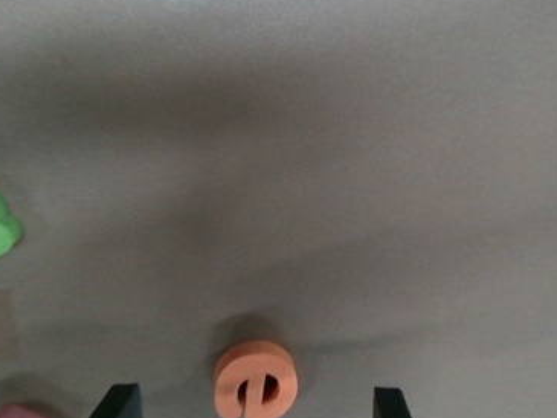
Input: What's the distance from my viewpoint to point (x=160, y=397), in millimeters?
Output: 185 mm
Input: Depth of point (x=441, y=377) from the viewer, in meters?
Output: 0.192 m
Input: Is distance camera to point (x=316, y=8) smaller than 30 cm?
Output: yes
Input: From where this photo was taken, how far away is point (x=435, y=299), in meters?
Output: 0.183 m
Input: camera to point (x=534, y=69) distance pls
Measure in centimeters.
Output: 16.2 cm
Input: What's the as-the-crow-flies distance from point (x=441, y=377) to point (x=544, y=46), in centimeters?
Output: 10.8 cm
